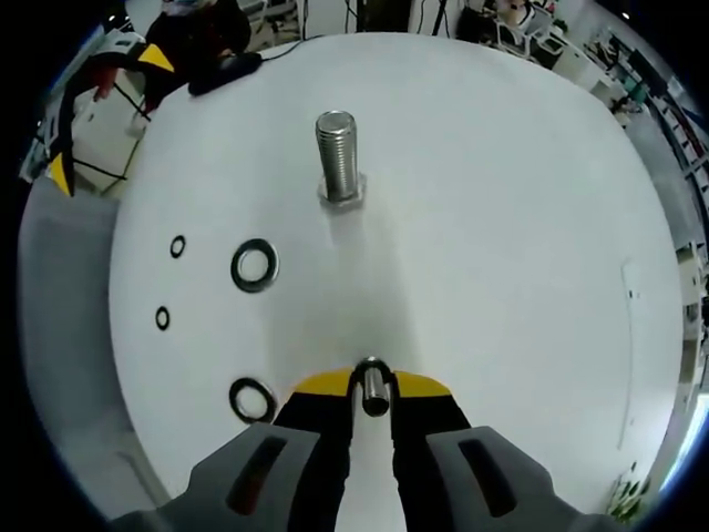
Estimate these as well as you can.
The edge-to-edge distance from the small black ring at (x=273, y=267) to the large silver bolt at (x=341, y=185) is 1.7 inches.
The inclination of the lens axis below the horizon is 76 degrees.
